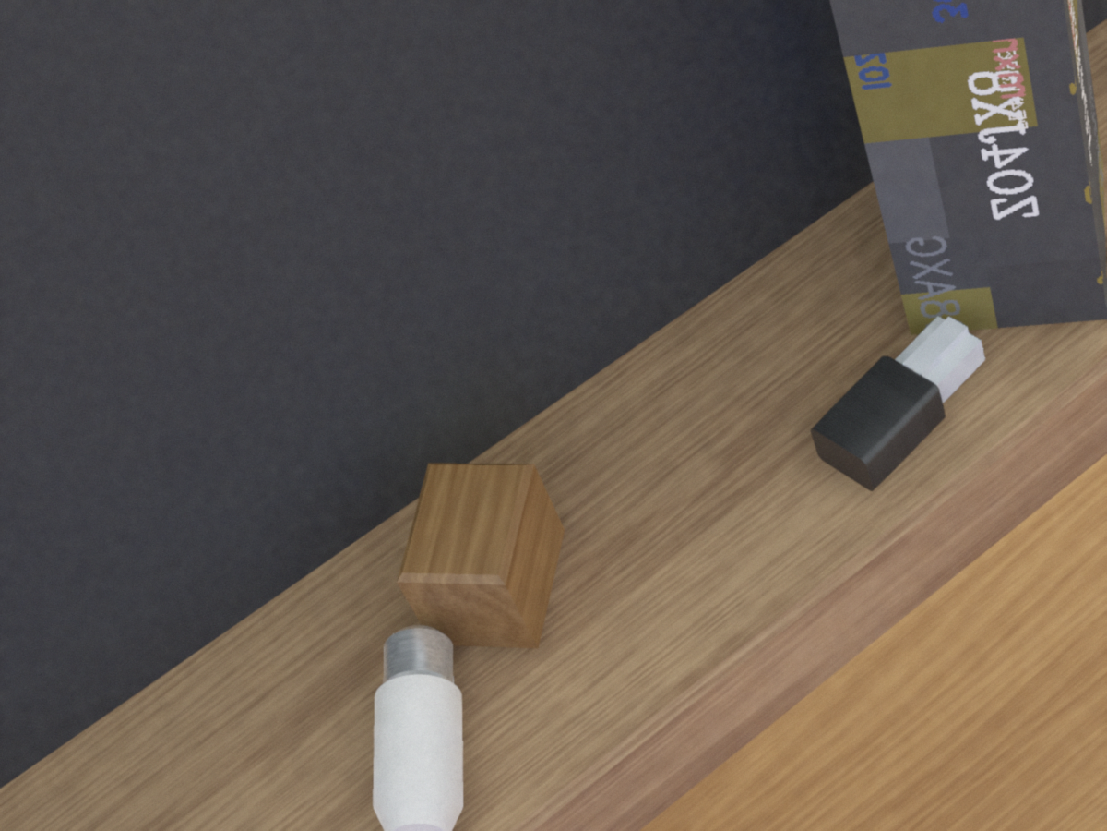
The distance from the camera to the block near (482, 554) is 48cm.
From the viewpoint of this photo, the point at (714, 225) is 53cm away.
The distance between the lens and the plug near (897, 403) is 49cm.
The segment joining the block near (482, 554) and the plug near (897, 403) has a length of 9cm.
The distance between the camera and the point at (82, 50) comes out to 41cm.
The camera sees the point at (1086, 526) at a depth of 128cm.
The point at (896, 432) sits 49cm from the camera.
Straight-line distance, the point at (696, 769) to the point at (529, 776): 4cm.
